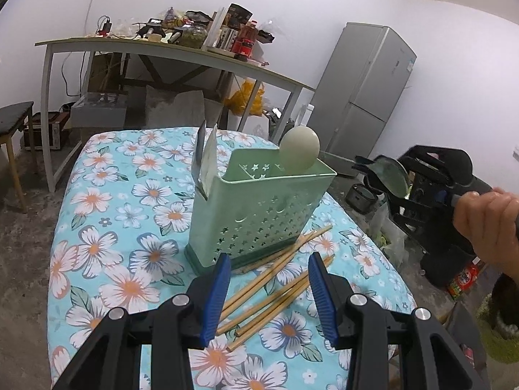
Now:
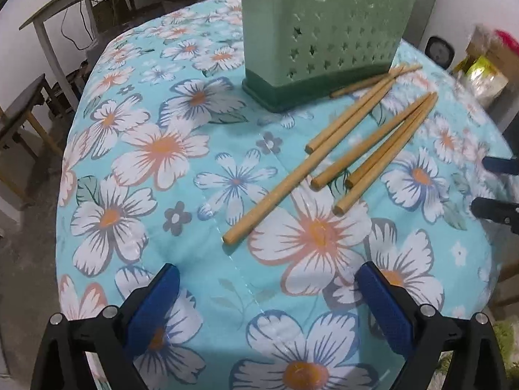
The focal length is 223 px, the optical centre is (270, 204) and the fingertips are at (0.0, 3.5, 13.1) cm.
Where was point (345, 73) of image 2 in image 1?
[255, 252]
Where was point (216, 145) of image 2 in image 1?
[164, 298]
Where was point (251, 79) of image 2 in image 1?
[190, 251]
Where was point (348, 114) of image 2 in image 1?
[248, 288]
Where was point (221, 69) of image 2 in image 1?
[172, 230]
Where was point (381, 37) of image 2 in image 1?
[288, 224]
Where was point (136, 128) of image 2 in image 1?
[114, 266]
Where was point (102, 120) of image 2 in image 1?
[89, 246]
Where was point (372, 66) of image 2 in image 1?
[280, 242]
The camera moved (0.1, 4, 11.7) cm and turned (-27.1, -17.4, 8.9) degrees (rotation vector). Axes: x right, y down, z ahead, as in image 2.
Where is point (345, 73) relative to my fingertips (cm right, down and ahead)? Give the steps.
In image 1: (255, 252)
Lens distortion: too large to triangulate
Depth ≈ 17.1 cm
Right of the camera ≈ 6.9 cm
Down from the camera ≈ -12.0 cm
From the fingertips = (right, down, depth) - fingertips = (6.9, -12.0, 17.1) - (0.0, 3.5, 13.1) = (6.9, -15.5, 4.0) cm
Between the fingers? no
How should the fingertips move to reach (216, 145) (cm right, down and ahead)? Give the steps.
In image 1: (164, 298)
Lens distortion: too large to triangulate
Depth ≈ 14.0 cm
Right of the camera ≈ -3.5 cm
Down from the camera ≈ -3.9 cm
From the fingertips = (right, down, depth) - fingertips = (-3.5, -3.9, 14.0) - (0.0, 3.5, 13.1) = (-3.5, -7.4, 0.9) cm
Between the fingers? no
